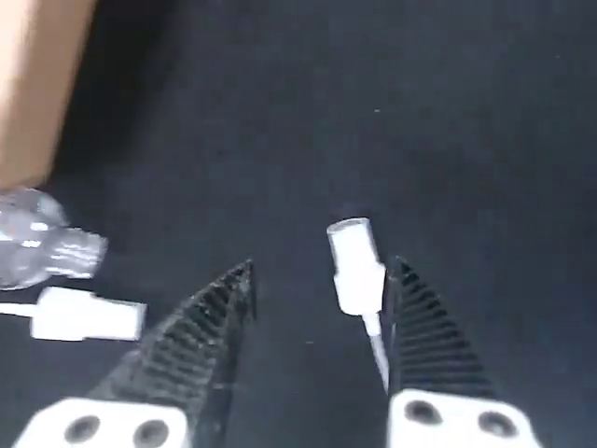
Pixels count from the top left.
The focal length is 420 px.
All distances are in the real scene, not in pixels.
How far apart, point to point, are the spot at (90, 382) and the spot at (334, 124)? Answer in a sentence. From the spot at (90, 382) to the spot at (334, 124) it is 6.8 inches.
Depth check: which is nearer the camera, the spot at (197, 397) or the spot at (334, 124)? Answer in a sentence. Checking the spot at (197, 397) against the spot at (334, 124), the one with less depth is the spot at (197, 397).
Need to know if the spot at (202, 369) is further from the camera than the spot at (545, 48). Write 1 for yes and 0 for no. 0
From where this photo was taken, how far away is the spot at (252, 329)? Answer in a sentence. The picture puts the spot at (252, 329) at a depth of 8.4 inches.
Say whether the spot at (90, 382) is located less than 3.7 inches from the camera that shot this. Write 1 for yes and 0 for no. 0
